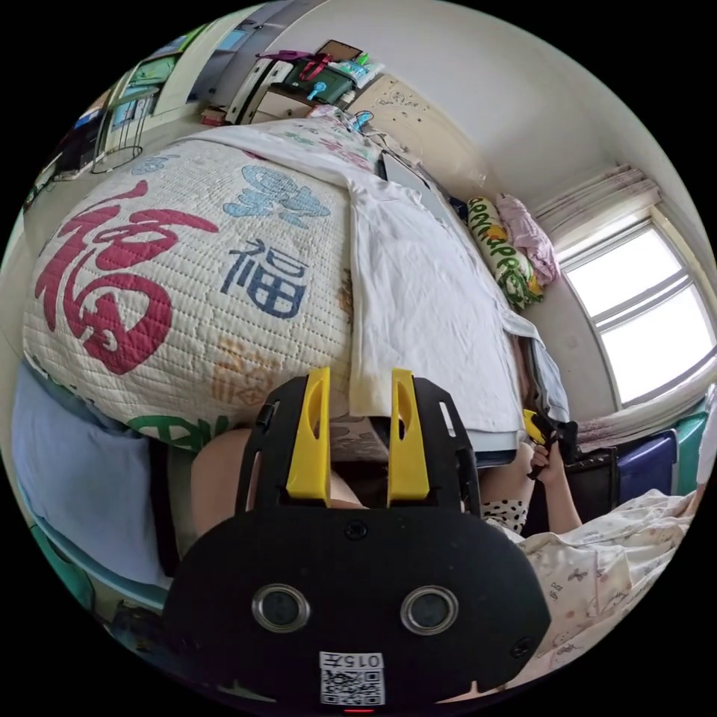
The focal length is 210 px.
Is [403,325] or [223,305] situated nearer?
[223,305]

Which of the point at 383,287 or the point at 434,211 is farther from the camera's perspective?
the point at 434,211

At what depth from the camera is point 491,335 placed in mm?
765

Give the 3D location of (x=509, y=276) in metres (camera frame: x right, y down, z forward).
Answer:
(1.605, -0.971, 1.826)

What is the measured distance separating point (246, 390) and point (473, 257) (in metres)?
1.802

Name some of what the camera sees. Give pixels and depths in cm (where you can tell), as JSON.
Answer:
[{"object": "quilt", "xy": [149, 261]}, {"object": "white long sleeve shirt", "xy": [422, 298], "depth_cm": 49.3}]

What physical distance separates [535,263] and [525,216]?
609 mm

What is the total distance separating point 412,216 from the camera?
2.330ft

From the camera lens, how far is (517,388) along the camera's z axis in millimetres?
964

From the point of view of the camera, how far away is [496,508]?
24.54 inches

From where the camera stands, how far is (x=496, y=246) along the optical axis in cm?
180.9

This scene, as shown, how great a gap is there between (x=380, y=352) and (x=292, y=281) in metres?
0.179

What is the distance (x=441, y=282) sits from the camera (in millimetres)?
605

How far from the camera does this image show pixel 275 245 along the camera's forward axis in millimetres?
301

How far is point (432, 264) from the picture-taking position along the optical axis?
614 mm

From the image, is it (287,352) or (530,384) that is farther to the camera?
(530,384)

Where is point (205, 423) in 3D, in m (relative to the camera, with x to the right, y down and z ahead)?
(-0.261, 0.096, 0.283)

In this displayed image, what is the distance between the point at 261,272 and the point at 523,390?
4.426 feet
